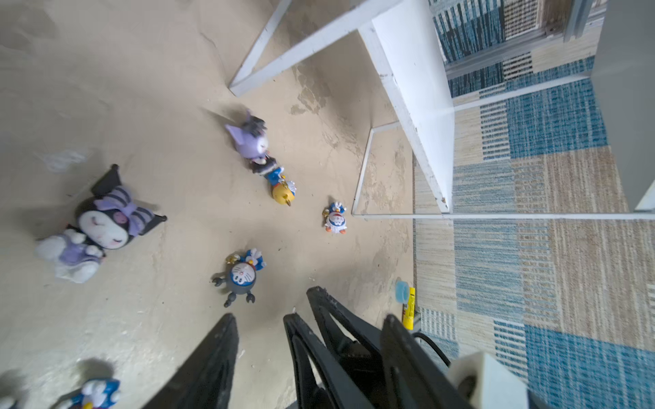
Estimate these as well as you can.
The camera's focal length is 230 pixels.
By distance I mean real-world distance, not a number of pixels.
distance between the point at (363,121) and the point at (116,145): 42cm.
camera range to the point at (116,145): 18cm.
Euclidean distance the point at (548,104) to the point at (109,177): 89cm.
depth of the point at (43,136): 15cm.
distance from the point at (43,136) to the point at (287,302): 26cm.
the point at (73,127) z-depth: 16cm.
